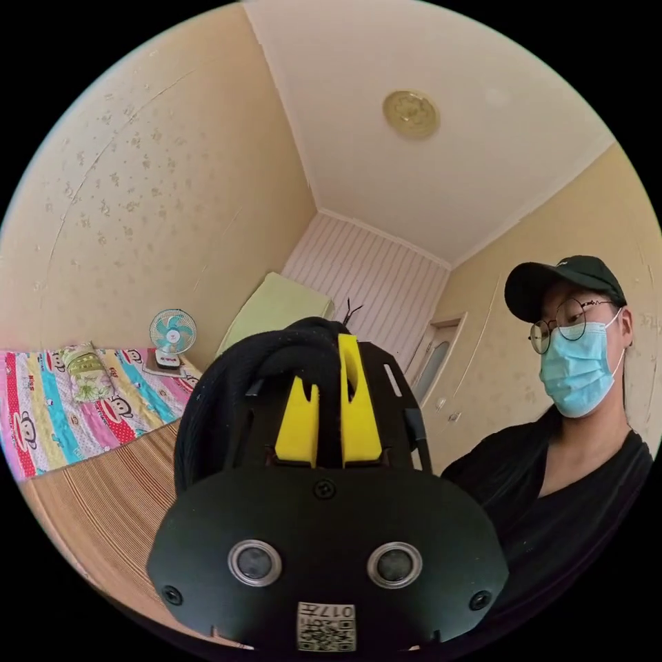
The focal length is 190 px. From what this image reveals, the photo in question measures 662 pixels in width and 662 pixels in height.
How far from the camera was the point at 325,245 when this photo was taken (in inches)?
100.86

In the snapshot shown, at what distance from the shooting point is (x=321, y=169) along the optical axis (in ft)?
5.73

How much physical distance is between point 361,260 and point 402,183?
3.757ft

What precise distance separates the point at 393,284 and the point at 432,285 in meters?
0.54

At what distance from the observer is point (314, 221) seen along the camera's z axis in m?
2.61

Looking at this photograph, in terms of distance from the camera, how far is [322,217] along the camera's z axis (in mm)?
2606

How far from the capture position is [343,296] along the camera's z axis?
245.9cm

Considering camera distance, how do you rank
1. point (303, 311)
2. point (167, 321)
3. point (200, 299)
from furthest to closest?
point (303, 311)
point (200, 299)
point (167, 321)

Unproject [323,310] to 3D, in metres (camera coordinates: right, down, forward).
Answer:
(-0.108, -0.303, 2.219)

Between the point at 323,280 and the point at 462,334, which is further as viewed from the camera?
the point at 323,280

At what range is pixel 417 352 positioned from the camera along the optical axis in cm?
229.5

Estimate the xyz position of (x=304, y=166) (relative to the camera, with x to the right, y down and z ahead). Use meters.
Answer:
(-0.341, -2.021, 1.764)

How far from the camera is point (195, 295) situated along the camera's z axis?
4.840ft

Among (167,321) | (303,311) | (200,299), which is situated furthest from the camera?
(303,311)

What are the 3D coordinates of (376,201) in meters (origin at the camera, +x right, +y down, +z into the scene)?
(0.509, -1.584, 1.913)

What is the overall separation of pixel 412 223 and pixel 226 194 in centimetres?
198.3

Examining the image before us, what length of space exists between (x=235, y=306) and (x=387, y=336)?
6.150 feet

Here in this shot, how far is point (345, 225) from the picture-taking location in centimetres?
256.2

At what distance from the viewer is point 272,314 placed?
7.227 feet

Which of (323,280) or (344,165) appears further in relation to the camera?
(323,280)

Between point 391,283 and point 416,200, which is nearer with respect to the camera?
point 416,200

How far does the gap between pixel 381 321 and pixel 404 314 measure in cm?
31.3

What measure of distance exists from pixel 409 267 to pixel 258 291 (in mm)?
2000
